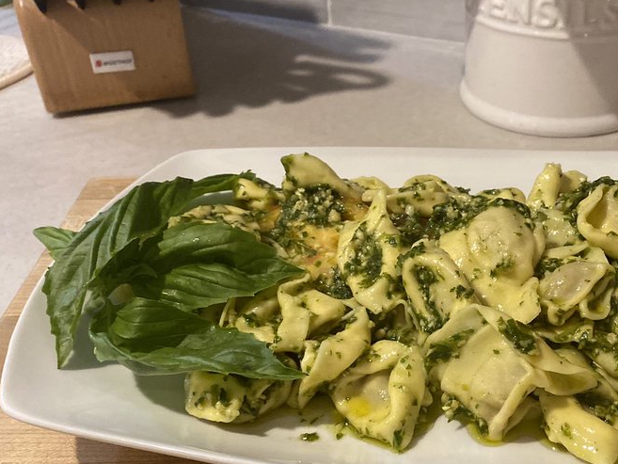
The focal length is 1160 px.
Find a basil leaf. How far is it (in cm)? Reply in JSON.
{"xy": [180, 343], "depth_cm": 43.7}
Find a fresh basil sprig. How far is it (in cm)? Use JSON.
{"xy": [161, 281], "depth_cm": 46.1}
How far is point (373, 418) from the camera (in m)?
0.440
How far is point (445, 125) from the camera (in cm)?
75.3
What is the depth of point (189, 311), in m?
0.452
